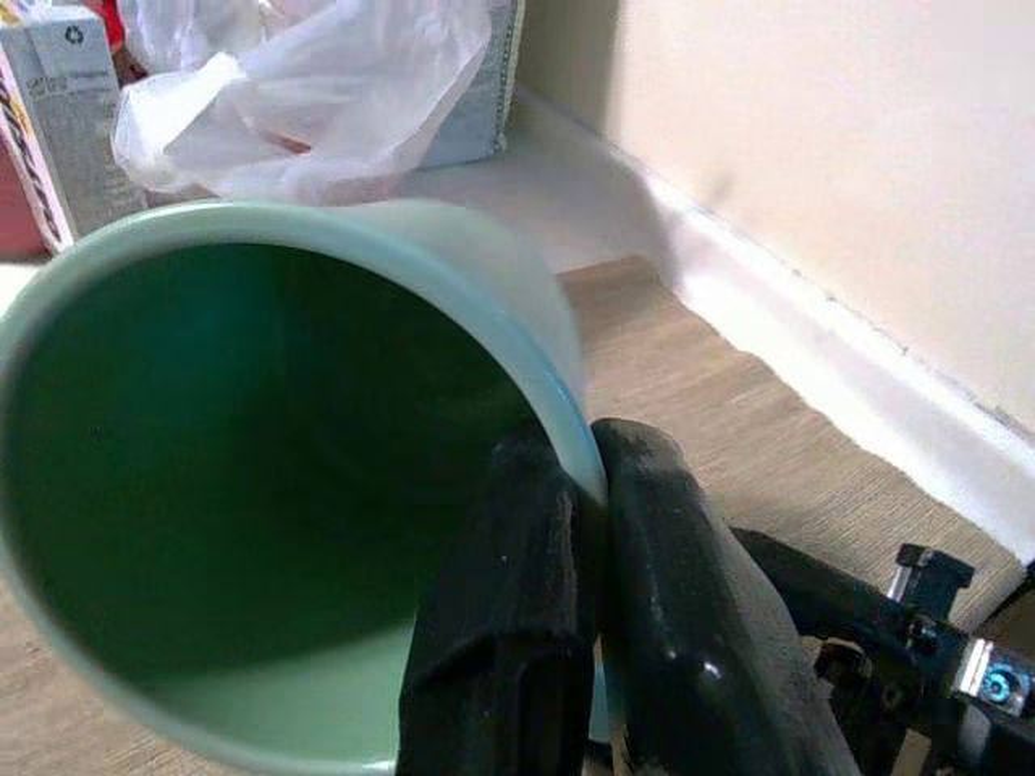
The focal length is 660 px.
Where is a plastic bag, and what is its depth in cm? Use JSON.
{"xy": [288, 101], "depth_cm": 22.4}
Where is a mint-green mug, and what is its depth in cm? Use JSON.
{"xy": [261, 400], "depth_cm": 14.1}
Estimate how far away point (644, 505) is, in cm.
7.1
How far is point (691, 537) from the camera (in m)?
0.07
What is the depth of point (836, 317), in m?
0.29
